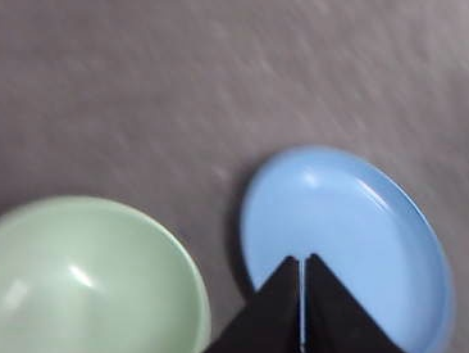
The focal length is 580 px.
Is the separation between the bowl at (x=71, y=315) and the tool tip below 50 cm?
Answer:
yes
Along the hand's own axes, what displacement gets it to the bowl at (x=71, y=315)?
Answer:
left 14.4 cm, then down 16.0 cm, then forward 19.2 cm
